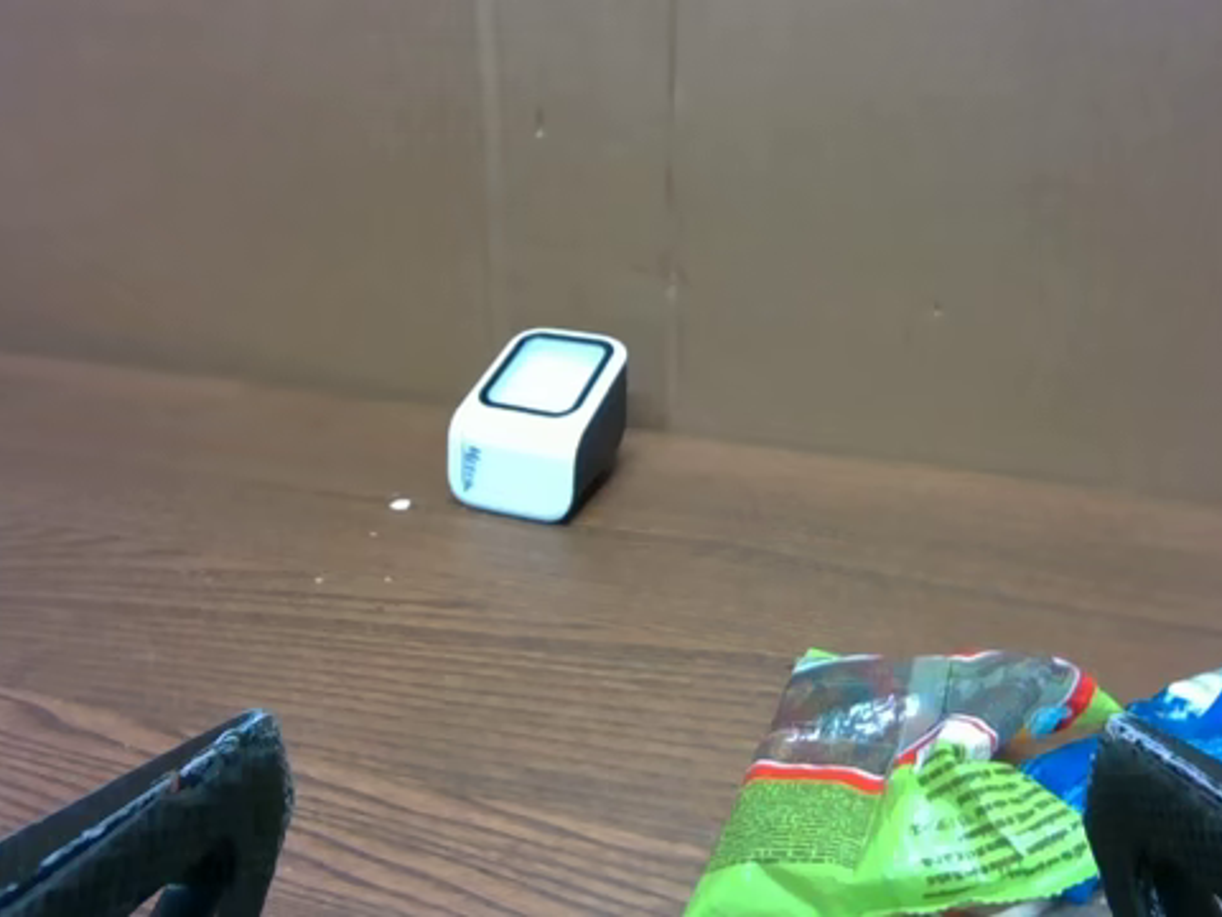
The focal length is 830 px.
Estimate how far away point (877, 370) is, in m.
0.59
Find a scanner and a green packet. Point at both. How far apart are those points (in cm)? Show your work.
Scanner: pixel (538, 426), depth ≈ 50.6 cm
Green packet: pixel (945, 790), depth ≈ 24.5 cm
Offset across the image ≈ 20.4 cm
Depth offset = 50.6 − 24.5 = 26.1 cm
Straight-line distance = √(offset across the image² + depth offset²) = √(20.4² + 26.1²) = 33.1 cm
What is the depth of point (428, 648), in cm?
40.5
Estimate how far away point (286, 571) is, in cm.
46.1
